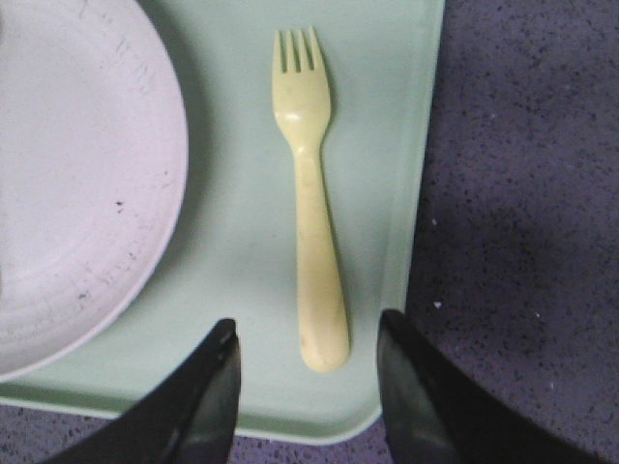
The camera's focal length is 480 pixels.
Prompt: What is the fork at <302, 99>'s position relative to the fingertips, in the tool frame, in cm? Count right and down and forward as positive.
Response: (-0.6, -4.7, 12.6)

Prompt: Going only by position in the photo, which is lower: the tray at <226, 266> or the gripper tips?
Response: the gripper tips

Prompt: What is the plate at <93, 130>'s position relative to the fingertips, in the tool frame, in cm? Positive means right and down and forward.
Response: (-10.2, -3.3, 12.3)

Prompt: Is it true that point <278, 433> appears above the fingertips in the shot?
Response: no

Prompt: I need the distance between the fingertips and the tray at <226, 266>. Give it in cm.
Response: 11.3

